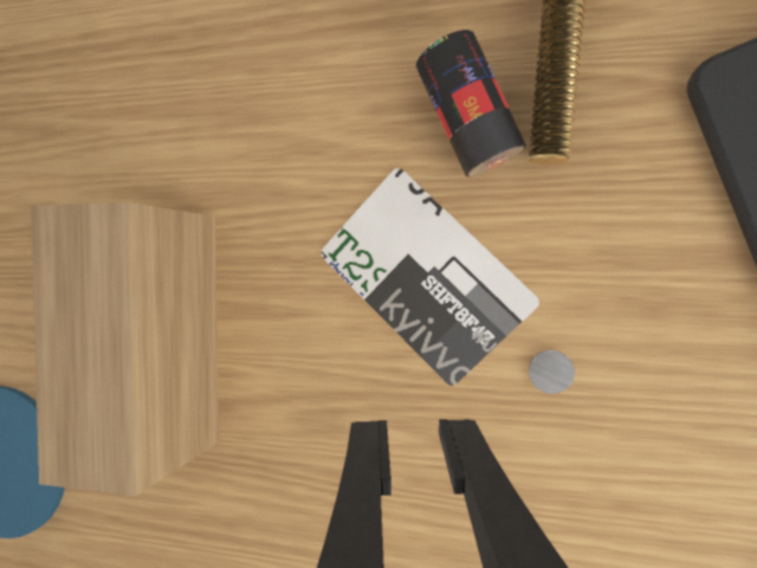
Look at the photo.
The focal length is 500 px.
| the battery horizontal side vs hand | right |
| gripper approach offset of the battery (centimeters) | 8.9 |
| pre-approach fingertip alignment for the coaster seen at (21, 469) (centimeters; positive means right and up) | (-20.2, -10.2) |
